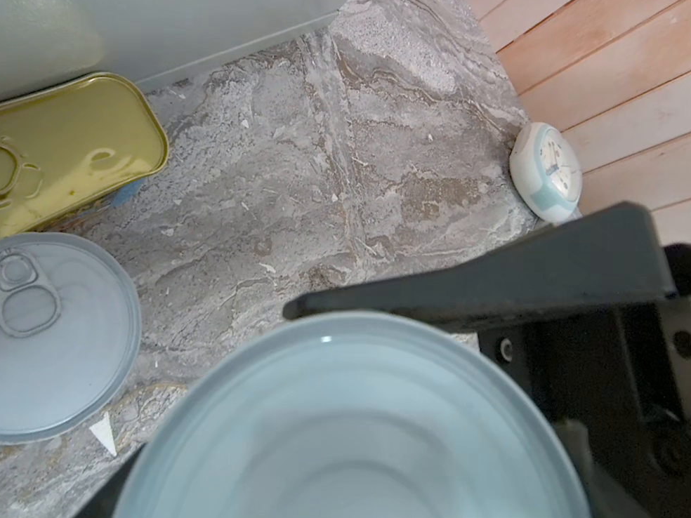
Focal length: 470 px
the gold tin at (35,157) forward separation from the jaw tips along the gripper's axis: 13.7 centimetres
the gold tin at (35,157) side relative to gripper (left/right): Left
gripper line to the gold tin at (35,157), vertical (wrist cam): Up 0.5 centimetres
